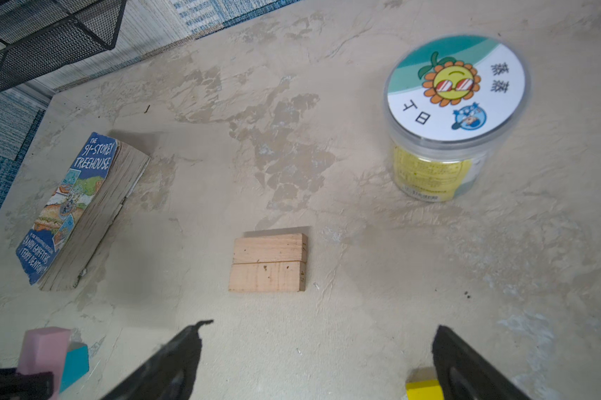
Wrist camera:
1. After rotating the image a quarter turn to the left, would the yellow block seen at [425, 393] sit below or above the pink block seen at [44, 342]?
Above
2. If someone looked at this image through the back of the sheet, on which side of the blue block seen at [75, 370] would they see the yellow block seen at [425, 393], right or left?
Left
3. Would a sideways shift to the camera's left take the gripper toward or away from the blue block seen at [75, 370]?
Toward
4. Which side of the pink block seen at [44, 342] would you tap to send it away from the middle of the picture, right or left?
Right
